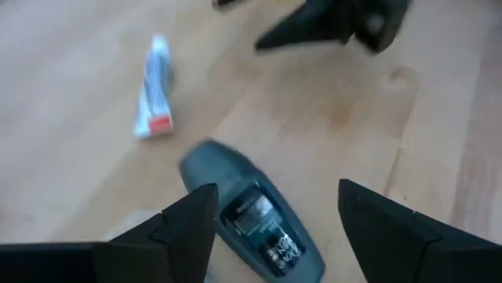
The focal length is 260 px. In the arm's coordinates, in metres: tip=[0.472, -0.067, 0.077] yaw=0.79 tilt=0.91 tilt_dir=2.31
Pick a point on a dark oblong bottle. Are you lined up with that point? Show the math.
Dark oblong bottle: pixel (252, 215)
Going straight down, the gripper lands at: (268, 213)
Offset right in the image ≈ -0.008 m
Offset up in the image ≈ -0.001 m
Image right, in the arm's axes = (cos(yaw), sin(yaw)) = (cos(0.79), sin(0.79)) = (0.704, 0.710)
Image up, in the arm's axes = (-sin(yaw), cos(yaw)) = (-0.710, 0.704)
Move = offset right * image right + offset up * image up = -0.008 * (0.704, 0.710) + (-0.001) * (-0.710, 0.704) = (-0.005, -0.006) m
Target = tip + move = (0.472, -0.067) + (-0.005, -0.006) = (0.467, -0.073) m
Distance to move = sqrt((-0.005)^2 + (-0.006)^2) = 0.008 m
Lined up (within 0.02 m)? 0.008 < 0.02, so yes
